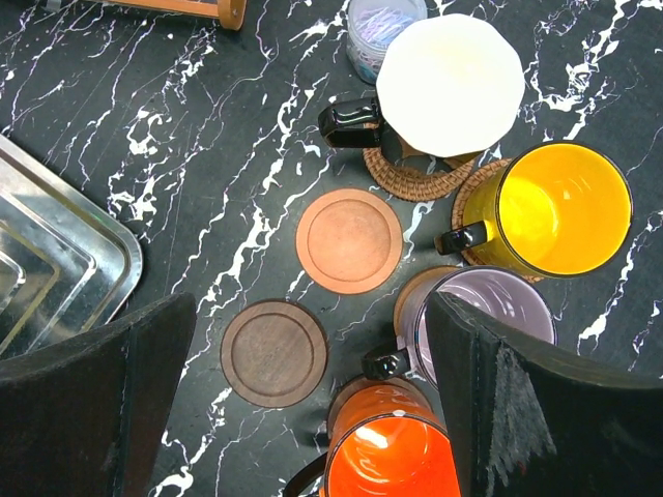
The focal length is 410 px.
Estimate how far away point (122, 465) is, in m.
0.094
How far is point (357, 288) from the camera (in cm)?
34.0
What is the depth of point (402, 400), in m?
0.282
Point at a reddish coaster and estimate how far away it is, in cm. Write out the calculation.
Location: (348, 232)
Endpoints: (296, 241), (402, 241)
Size in the image = 402 - 296 = 106 px
Physical size: about 8.9 cm
Depth = focal length * physical size / size in the image = 410 * 8.9 / 106 = 34.4 cm
